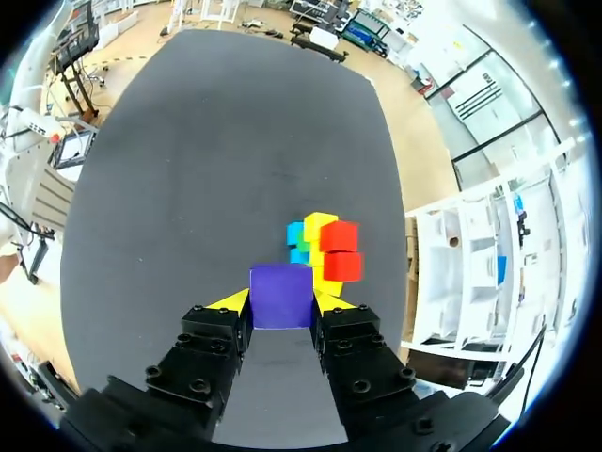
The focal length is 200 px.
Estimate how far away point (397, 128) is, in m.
1.681
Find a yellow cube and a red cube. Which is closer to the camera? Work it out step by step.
Yellow cube: at (314, 220), depth ≈ 23.0 cm
Red cube: at (343, 267), depth ≈ 18.4 cm
Compare the depths: 18.4 < 23.0
Closer: red cube
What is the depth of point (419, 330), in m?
1.117
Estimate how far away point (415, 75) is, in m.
2.409
